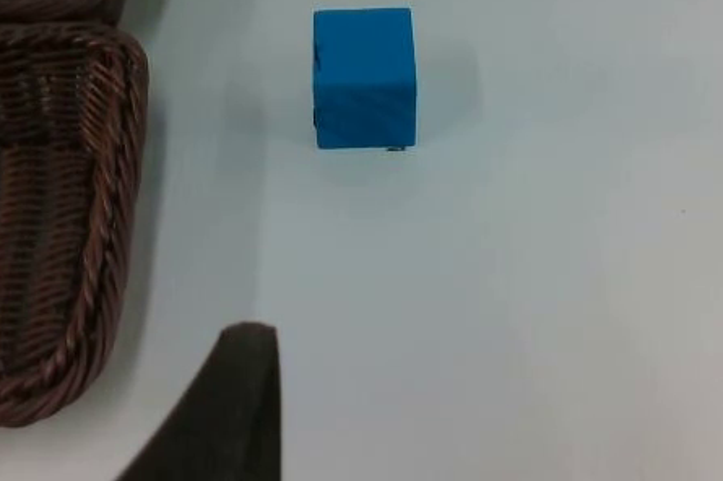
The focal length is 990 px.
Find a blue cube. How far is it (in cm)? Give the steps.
Position in the image: (364, 77)
Edge pixels: (364, 8), (364, 148)
Size in the image = 148 - 8 = 140 px
Real size ≈ 6.8 cm
Distance = focal length × real size / size in the image = 990 × 6.8 / 140 = 48.1 cm
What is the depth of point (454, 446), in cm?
38.7
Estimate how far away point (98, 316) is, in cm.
36.6
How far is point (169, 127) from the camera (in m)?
0.50
